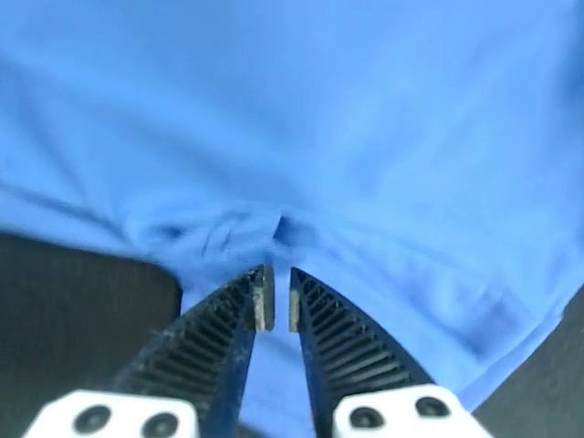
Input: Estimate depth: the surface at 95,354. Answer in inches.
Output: 6.4
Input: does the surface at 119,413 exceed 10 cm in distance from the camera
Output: No.
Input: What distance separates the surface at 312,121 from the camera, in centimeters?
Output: 12.5
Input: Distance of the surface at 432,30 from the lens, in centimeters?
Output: 11.9
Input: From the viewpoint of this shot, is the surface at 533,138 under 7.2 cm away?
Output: No.
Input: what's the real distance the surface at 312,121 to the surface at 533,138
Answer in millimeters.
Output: 69
